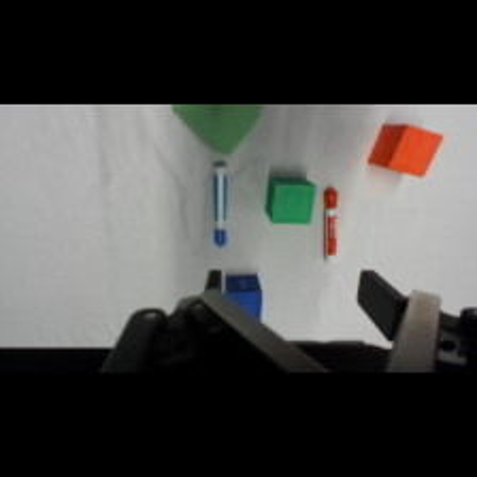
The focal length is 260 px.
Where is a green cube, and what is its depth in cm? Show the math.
Location: (288, 201)
Opposite edges: (289, 221), (292, 179)
Apparent size = sqrt((292 - 289)**2 + (221 - 179)**2) = 42 px
Real size ~ 5.8 cm
Depth = focal length * real size / apparent size = 260 * 5.8 / 42 = 35.9 cm
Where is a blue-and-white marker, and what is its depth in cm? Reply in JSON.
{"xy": [220, 169], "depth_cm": 35.8}
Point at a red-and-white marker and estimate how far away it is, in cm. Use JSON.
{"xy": [331, 194], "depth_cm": 38.5}
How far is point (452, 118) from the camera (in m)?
0.369
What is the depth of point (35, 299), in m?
0.426
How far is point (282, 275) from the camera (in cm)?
44.6
